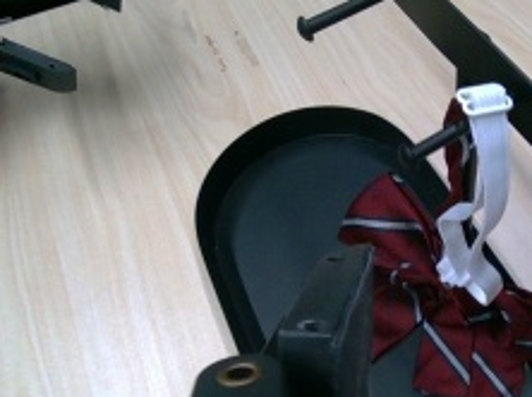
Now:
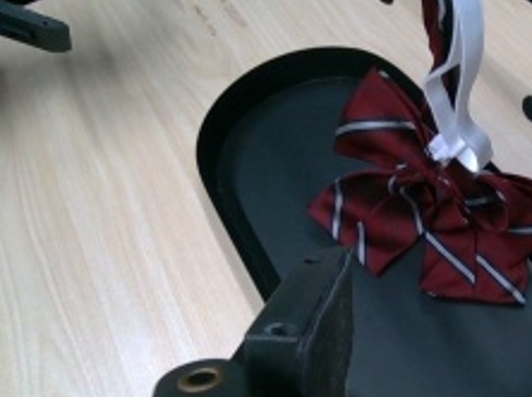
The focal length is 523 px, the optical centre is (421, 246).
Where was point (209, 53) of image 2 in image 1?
[217, 91]
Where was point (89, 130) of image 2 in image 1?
[87, 165]
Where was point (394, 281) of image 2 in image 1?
[387, 369]
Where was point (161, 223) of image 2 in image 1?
[153, 278]
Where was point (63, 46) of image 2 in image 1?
[68, 87]
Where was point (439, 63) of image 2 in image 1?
[457, 197]
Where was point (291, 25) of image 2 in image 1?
[303, 68]
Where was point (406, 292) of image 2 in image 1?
[398, 384]
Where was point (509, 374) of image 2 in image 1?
out of view
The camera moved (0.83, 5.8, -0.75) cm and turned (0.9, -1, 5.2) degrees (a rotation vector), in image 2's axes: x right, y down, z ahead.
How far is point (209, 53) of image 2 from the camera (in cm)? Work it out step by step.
Match in image 1: (217, 91)
Lens distortion: small
Corrected for the turn = (217, 91) rotated by (-0.9, 1, -5.2) degrees = (216, 119)
Shift in y = 119 - 53 = 66 px
Pixels from centre = 119 - 246 = -127 px
Depth = (focal length · move down - pixels from centre · move ahead) / shift = (523 · 5.8 - (-127) · (-0.75)) / 66 = (3033.4 - 95.25) / 66 = 2938.15 / 66 = 44.5 cm
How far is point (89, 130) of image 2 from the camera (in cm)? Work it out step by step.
Match in image 1: (87, 165)
Lens distortion: small
Corrected for the turn = (87, 165) rotated by (-0.9, 1, -5.2) degrees = (95, 204)
Shift in y = 204 - 130 = 74 px
Pixels from centre = 204 - 246 = -42 px
Depth = (focal length · move down - pixels from centre · move ahead) / shift = (523 · 5.8 - (-42) · (-0.75)) / 74 = (3033.4 - 31.5) / 74 = 3001.9 / 74 = 40.6 cm
